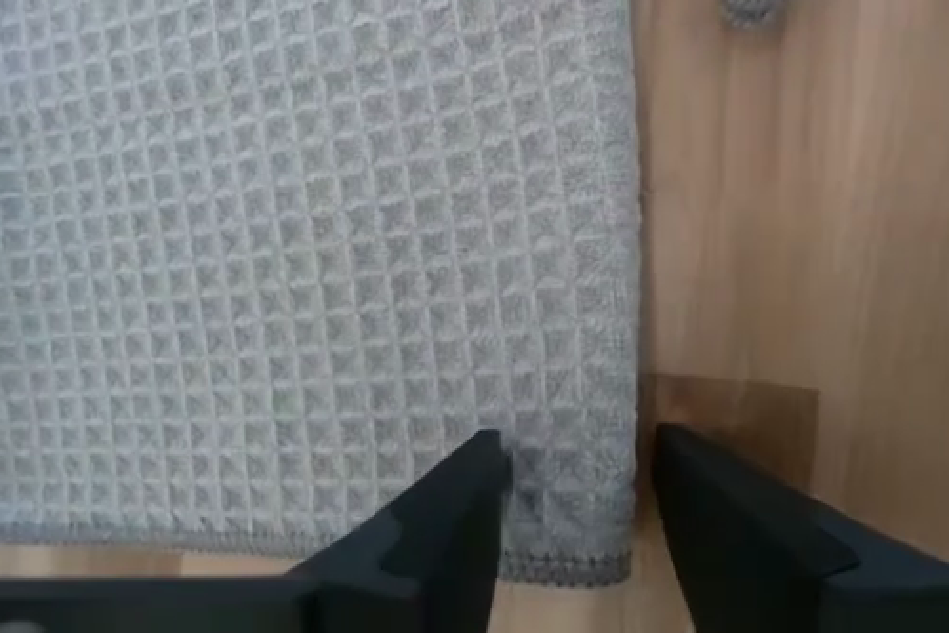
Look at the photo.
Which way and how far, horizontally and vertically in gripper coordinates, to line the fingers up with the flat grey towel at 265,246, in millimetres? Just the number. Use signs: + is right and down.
[-59, -33]
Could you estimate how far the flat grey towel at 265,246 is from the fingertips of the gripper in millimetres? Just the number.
71
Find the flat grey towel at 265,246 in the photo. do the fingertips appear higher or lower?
lower
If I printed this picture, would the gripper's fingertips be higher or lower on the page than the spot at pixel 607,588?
higher
